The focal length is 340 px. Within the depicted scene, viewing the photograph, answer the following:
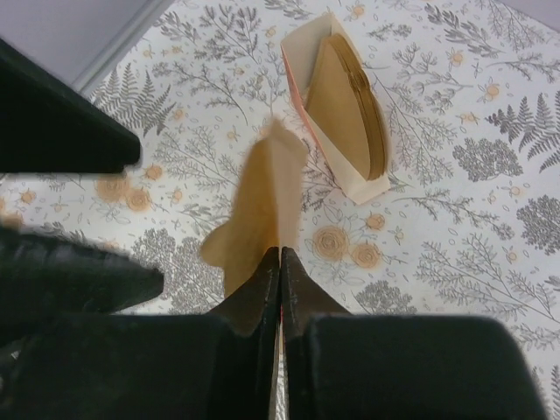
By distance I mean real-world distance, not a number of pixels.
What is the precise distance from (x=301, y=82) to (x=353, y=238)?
0.183 m

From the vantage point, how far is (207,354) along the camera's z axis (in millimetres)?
31

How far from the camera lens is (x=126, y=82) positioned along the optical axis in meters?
0.459

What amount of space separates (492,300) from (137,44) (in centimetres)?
54.2

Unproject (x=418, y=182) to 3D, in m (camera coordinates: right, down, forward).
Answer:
(0.153, -0.035, 0.386)

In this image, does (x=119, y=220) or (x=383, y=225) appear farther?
(x=119, y=220)

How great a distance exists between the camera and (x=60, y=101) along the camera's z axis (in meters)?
0.088

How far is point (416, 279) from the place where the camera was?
36.5cm

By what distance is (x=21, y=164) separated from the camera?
9.7cm

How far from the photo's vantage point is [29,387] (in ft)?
0.097

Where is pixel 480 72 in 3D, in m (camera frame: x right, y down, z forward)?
(0.235, -0.169, 0.404)

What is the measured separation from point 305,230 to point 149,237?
188mm

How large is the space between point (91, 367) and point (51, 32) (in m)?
0.575

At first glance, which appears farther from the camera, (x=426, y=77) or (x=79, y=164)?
(x=426, y=77)

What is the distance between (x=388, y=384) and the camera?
0.096 feet

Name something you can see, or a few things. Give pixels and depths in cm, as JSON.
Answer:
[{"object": "orange wedge-shaped holder", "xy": [348, 118], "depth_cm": 34.2}]

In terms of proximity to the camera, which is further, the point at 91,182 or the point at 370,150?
the point at 91,182

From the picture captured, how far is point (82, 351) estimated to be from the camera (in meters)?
0.031
